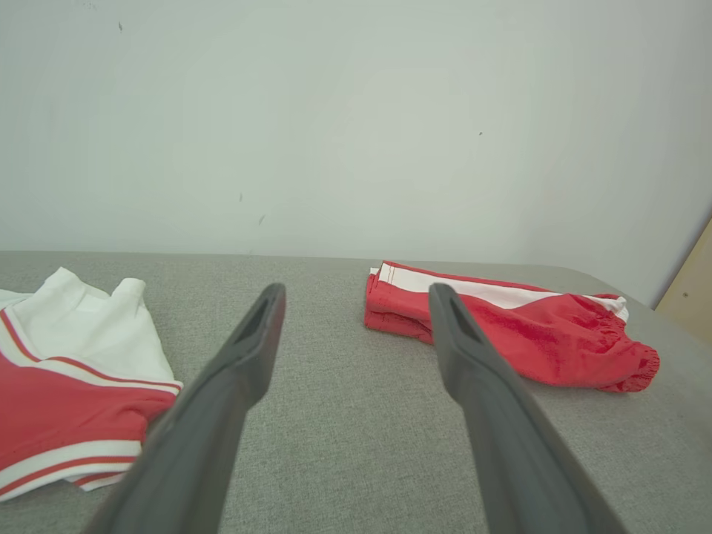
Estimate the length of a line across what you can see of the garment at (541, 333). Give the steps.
Physical span ≈ 27.0 cm
Opposite edges: (366, 308), (654, 350)
Apparent span = sqrt((654 - 366)^2 + (350 - 308)^2) = 291 px
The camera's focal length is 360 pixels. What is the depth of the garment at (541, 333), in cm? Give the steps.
Depth = focal length * physical span / apparent span = 360 * 27.0 / 291 = 33.4 cm
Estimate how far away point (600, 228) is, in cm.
79.9
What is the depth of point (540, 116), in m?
0.627
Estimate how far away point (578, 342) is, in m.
0.316
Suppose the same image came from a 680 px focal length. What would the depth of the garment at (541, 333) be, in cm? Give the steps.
Depth = focal length * physical span / apparent span = 680 * 27.0 / 291 = 63.1 cm
